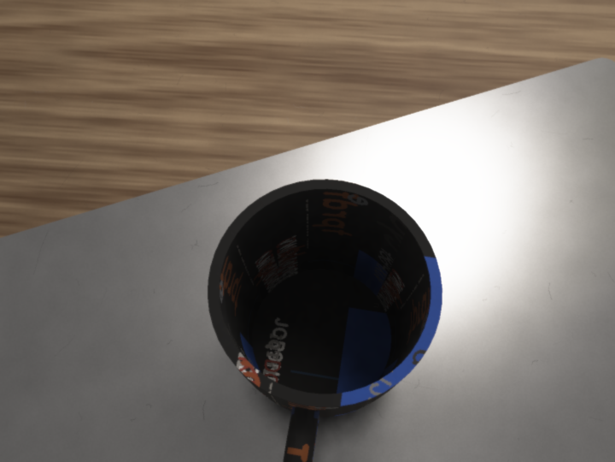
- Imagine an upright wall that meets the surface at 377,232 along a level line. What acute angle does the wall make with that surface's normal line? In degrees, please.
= 89
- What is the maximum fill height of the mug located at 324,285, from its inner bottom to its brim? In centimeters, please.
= 9.0
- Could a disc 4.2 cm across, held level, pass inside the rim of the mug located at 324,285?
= Yes
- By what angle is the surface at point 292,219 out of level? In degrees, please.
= 89
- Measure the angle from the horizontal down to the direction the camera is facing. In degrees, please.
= 69
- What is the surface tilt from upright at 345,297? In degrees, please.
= 90
